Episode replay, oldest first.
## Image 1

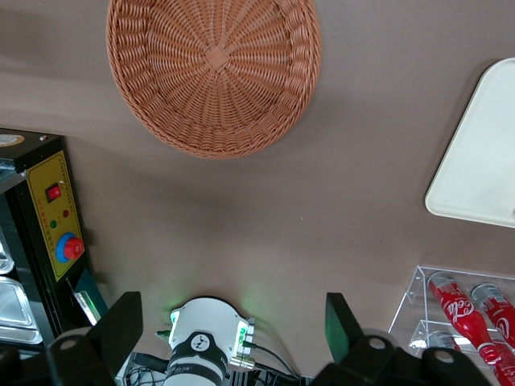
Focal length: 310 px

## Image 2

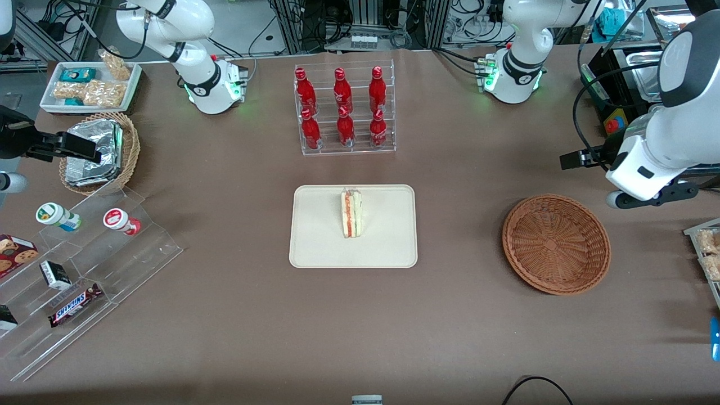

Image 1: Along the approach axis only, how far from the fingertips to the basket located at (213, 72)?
Estimated 0.349m.
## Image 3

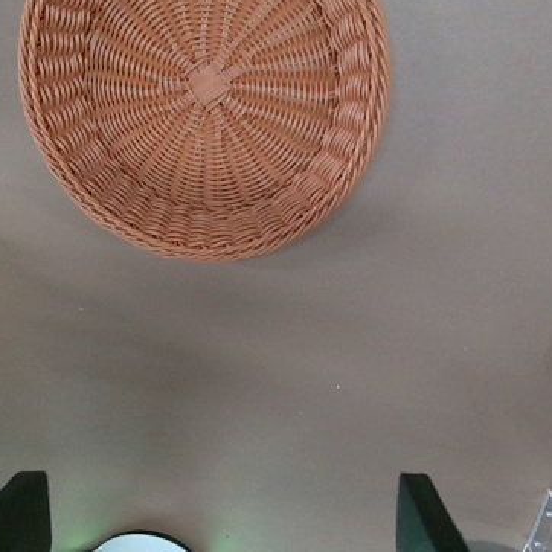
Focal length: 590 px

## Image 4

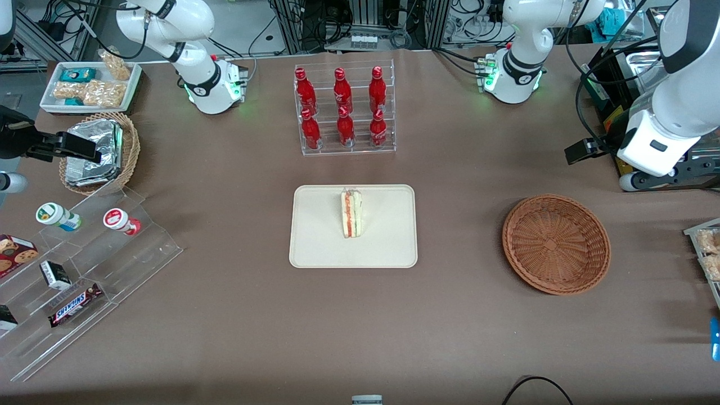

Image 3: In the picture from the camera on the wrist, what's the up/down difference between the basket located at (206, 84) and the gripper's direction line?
You need 0.170m up.
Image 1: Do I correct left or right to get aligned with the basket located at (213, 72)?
Left, that's it.
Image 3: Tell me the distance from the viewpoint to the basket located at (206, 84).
Estimated at 0.506m.
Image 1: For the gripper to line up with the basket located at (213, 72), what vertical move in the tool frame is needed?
0.188m up relative to the gripper axis.
